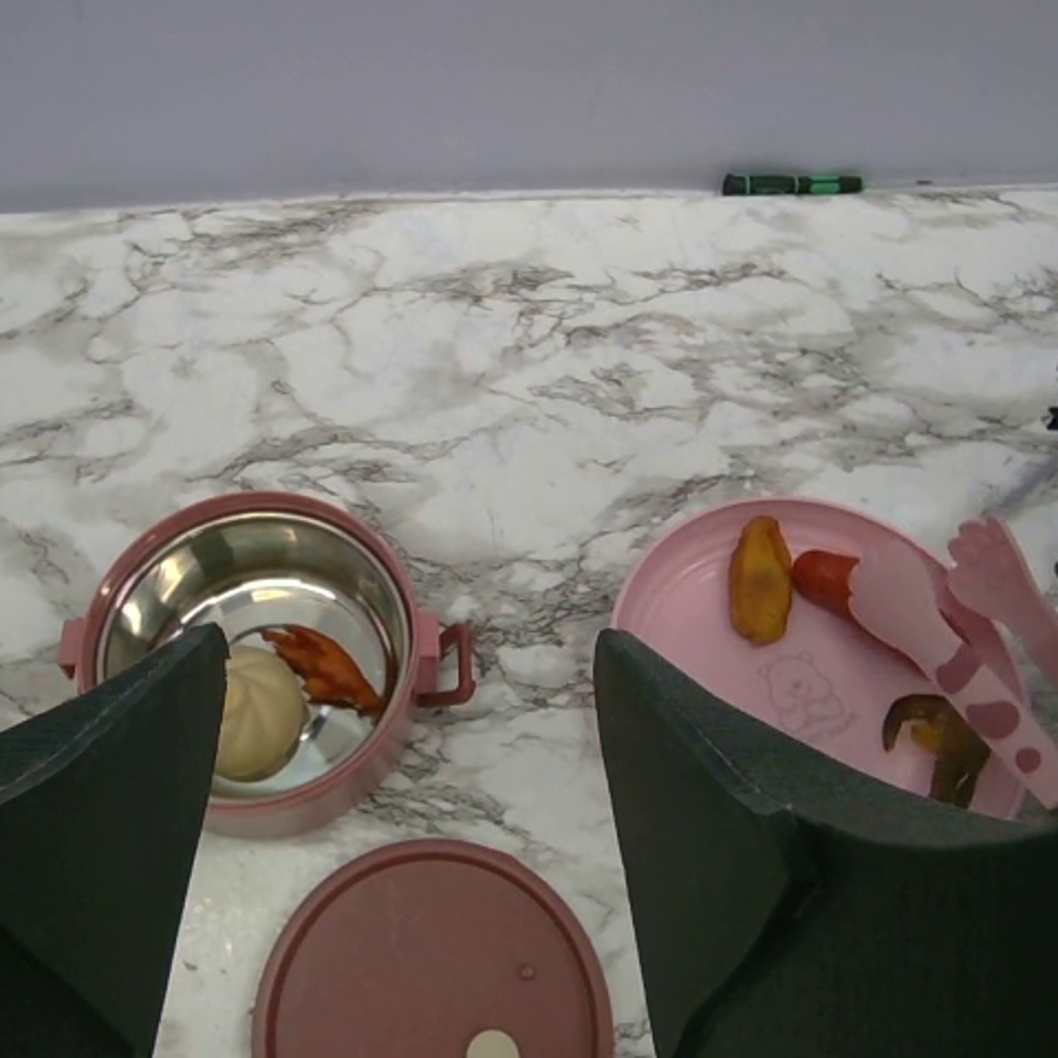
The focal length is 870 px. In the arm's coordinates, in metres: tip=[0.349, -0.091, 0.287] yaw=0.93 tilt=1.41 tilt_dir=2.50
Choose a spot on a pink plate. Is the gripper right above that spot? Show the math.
Pink plate: at (825, 684)
Going straight down, the gripper lands at: (415, 893)
Error right in the picture ≈ 0.204 m
Error up in the picture ≈ 0.098 m
Picture right, in the arm's axes = (cos(yaw), sin(yaw)) = (cos(0.93), sin(0.93)) = (0.598, 0.802)
Picture up, in the arm's axes = (-sin(yaw), cos(yaw)) = (-0.802, 0.598)
Move = error right * picture right + error up * picture up = 0.204 * (0.598, 0.802) + 0.098 * (-0.802, 0.598) = (0.043, 0.222) m
New position = tip + move = (0.349, -0.091) + (0.043, 0.222) = (0.392, 0.131) m
Distance to move = sqrt(0.043^2 + 0.222^2) = 0.226 m
Lined up (within 0.02 m)? 0.226 >= 0.02, so no
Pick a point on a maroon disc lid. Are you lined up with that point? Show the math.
Maroon disc lid: at (433, 948)
Going straight down, the gripper lands at: (415, 893)
Error right in the picture ≈ 0.008 m
Error up in the picture ≈ -0.023 m
Picture right, in the arm's axes = (cos(yaw), sin(yaw)) = (cos(0.93), sin(0.93)) = (0.598, 0.802)
Picture up, in the arm's axes = (-sin(yaw), cos(yaw)) = (-0.802, 0.598)
Move = error right * picture right + error up * picture up = 0.008 * (0.598, 0.802) + (-0.023) * (-0.802, 0.598) = (0.023, -0.007) m
New position = tip + move = (0.349, -0.091) + (0.023, -0.007) = (0.372, -0.098) m
Distance to move = sqrt(0.023^2 + (-0.007)^2) = 0.024 m
Lined up (within 0.02 m)? 0.024 >= 0.02, so no
